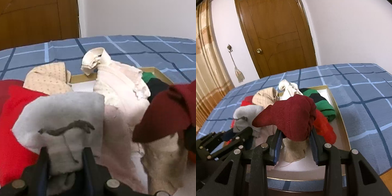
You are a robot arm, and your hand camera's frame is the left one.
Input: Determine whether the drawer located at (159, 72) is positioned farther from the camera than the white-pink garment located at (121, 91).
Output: yes
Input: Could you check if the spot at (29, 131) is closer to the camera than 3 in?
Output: no
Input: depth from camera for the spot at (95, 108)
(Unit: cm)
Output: The spot at (95, 108) sits about 12.2 cm away.
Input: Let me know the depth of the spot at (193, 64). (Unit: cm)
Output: I'd estimate 39.8 cm.
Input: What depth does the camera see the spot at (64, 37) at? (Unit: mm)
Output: Looks like 1285 mm.
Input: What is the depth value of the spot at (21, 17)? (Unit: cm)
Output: The spot at (21, 17) sits about 98.6 cm away.
